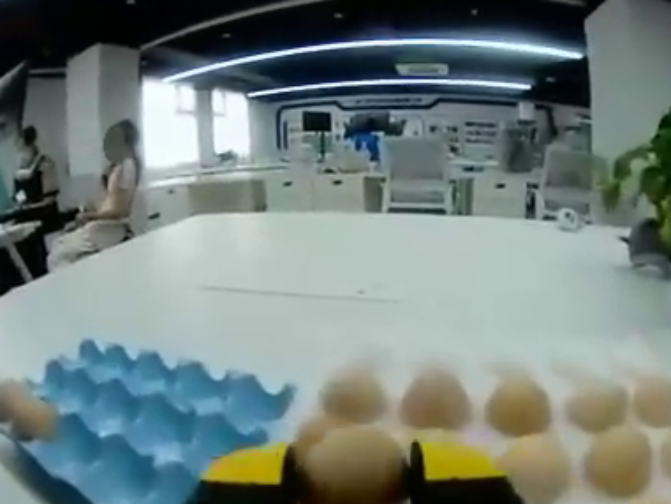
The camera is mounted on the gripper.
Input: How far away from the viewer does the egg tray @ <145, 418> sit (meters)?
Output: Approx. 0.206 meters
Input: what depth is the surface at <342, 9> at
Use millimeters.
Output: Approx. 3591 millimeters
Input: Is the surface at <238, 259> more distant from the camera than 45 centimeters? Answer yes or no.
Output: Yes
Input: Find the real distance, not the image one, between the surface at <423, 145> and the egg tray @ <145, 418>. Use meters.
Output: Approx. 2.413 meters
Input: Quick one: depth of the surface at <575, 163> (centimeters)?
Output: Approx. 215.1 centimeters
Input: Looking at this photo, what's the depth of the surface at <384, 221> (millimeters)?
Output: Approx. 919 millimeters
